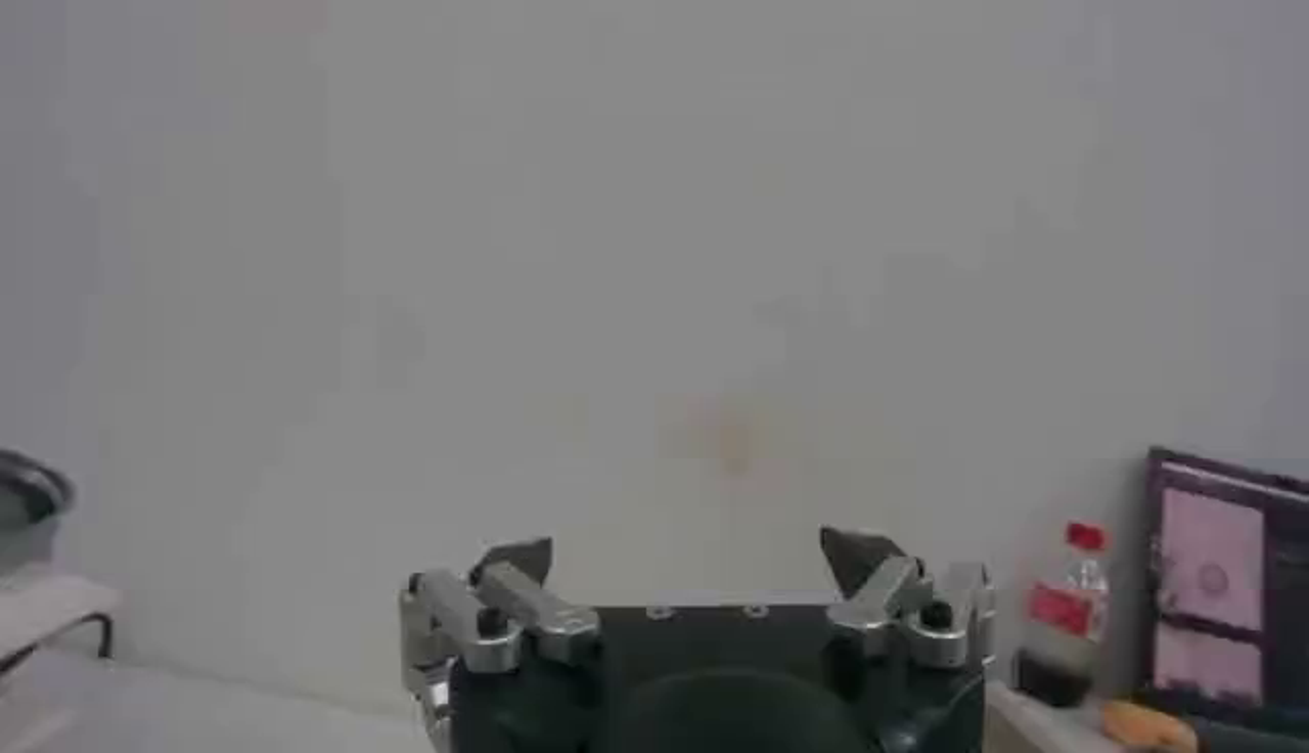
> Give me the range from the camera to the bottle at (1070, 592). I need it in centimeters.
Roughly 59.6cm
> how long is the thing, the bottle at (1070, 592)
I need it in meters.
Roughly 0.165m
